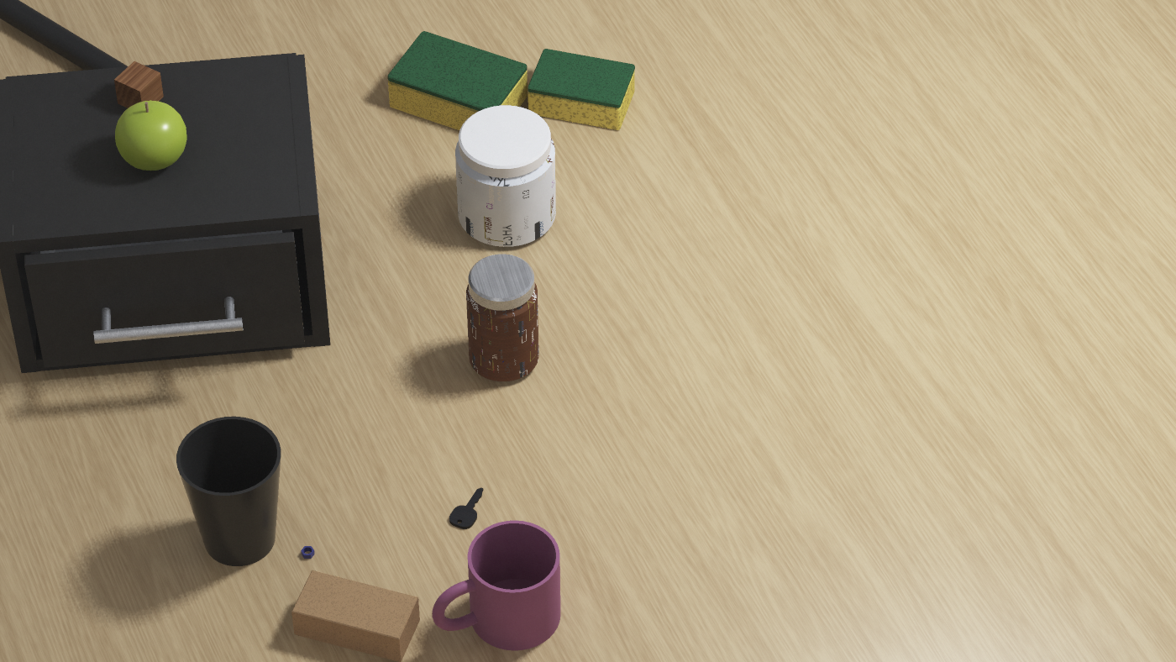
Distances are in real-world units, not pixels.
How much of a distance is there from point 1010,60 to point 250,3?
2.434 ft

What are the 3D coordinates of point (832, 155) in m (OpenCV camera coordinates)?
(0.228, -0.163, 2.889)

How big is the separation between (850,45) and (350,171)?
19.89 inches

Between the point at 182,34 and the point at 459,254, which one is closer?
the point at 459,254

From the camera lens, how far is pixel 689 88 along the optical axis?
2.953 metres

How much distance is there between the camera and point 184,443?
2.509 meters

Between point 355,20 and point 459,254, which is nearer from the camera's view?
point 459,254

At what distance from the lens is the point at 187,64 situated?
2737 millimetres

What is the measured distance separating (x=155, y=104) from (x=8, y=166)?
0.142 m

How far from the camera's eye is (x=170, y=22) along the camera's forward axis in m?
3.020

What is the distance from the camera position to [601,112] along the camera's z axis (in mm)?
2900

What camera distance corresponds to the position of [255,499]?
8.165 feet

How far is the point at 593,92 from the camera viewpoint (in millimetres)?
2897

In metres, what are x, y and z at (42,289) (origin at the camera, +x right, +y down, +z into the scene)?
(-0.461, -0.035, 2.617)

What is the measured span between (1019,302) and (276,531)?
2.282 ft

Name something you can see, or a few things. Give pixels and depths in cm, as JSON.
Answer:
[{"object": "sponge", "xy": [581, 89], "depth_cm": 290.0}, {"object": "jar", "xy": [502, 317], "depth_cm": 263.0}]

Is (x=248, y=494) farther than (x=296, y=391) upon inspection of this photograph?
No

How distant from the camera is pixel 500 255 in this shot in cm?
265.2
